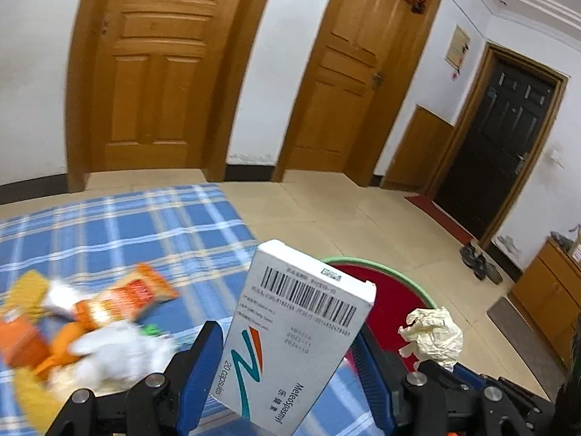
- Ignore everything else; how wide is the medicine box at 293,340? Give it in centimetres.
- Around 4.8 centimetres.
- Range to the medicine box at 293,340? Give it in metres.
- Around 0.105 metres.
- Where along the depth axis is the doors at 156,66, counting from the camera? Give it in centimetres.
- Around 112.7 centimetres.
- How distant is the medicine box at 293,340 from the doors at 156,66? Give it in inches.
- Around 66.8 inches.
